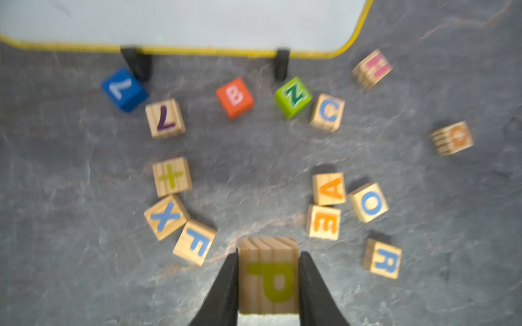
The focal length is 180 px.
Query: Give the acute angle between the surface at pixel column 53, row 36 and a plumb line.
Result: 23°.
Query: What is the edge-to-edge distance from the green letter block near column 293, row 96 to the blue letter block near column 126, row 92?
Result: 136 millimetres.
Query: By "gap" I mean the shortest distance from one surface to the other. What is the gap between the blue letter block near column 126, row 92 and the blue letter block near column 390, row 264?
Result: 286 millimetres.
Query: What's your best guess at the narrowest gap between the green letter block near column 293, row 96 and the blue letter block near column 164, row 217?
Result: 143 millimetres.
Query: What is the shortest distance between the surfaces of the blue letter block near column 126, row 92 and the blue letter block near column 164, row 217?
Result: 99 millimetres.
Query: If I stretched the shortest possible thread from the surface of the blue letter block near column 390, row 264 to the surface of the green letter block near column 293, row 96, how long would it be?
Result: 159 millimetres.
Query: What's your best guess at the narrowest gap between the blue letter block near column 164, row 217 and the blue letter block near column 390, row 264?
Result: 203 millimetres.
